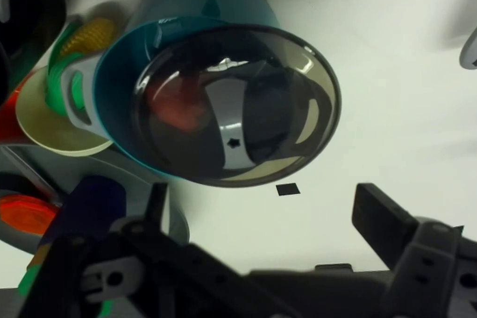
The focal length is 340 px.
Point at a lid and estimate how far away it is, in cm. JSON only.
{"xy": [236, 107], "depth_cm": 16.7}
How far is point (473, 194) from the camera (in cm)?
33.2
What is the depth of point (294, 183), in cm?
35.0
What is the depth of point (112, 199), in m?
0.329
